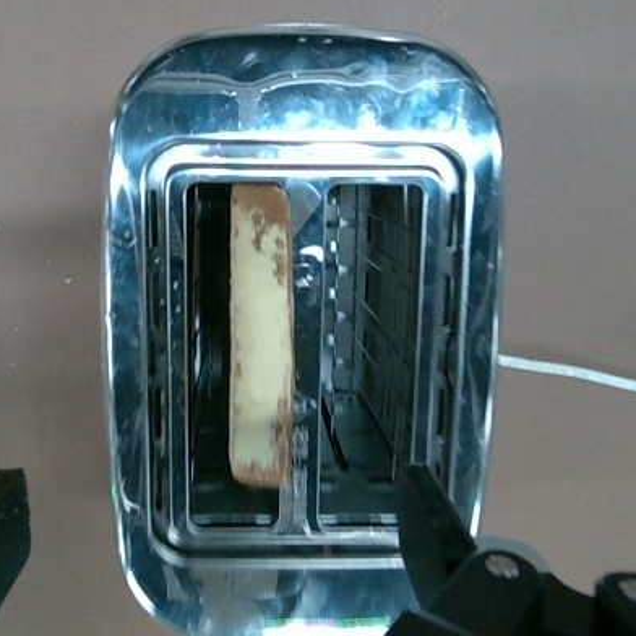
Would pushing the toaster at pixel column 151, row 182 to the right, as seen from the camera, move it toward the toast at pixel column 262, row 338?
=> yes
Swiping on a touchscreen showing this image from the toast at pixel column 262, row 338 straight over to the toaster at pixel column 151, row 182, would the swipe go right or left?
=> left
